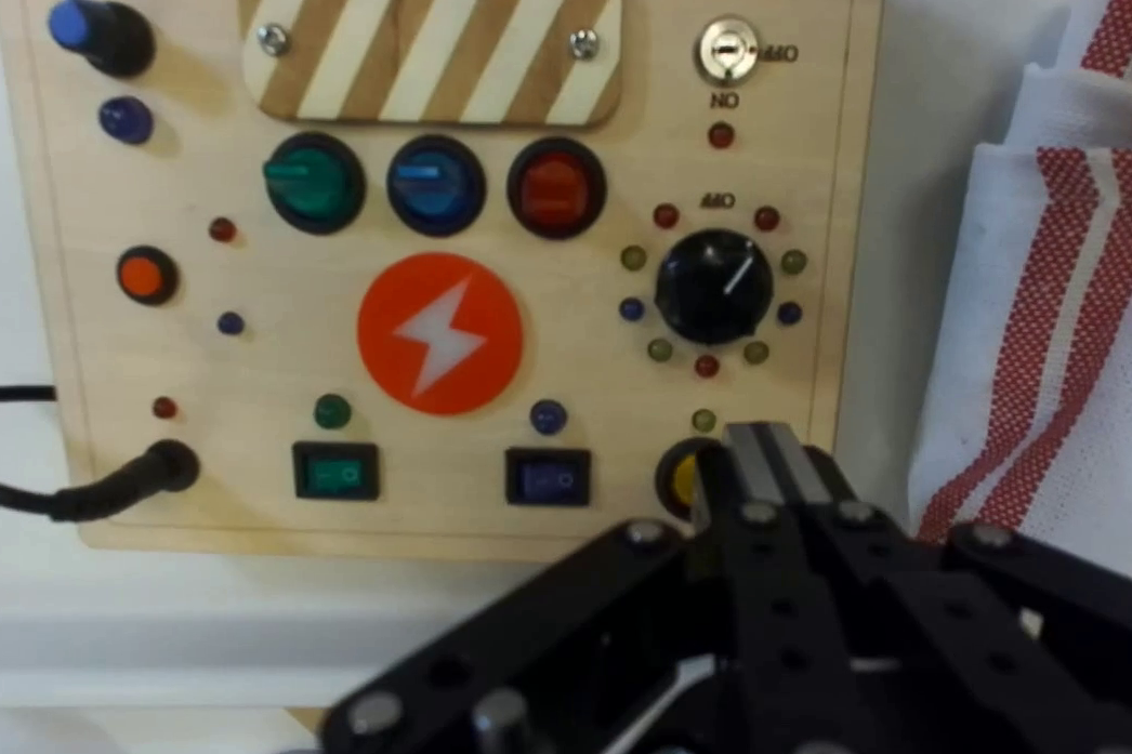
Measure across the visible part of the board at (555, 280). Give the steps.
True span ≈ 19.2 cm
Edge pixels: (39, 280), (851, 280)
Span in the image = 851 - 39 = 812 px
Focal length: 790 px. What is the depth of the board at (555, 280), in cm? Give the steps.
Distance = focal length × true span / span in the image = 790 × 19.2 / 812 = 18.7 cm
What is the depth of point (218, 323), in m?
0.189
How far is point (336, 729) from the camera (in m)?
0.083
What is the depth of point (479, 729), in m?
0.087
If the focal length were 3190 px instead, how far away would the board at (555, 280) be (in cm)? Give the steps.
Distance = focal length × true span / span in the image = 3190 × 19.2 / 812 = 75.4 cm
